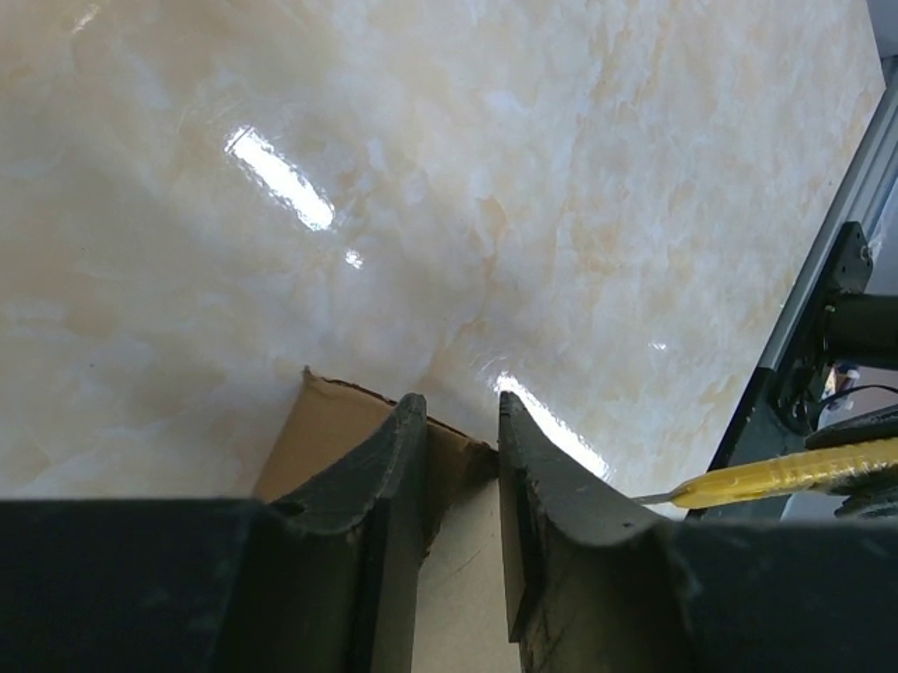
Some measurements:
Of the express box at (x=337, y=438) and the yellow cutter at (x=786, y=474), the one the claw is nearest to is the express box.
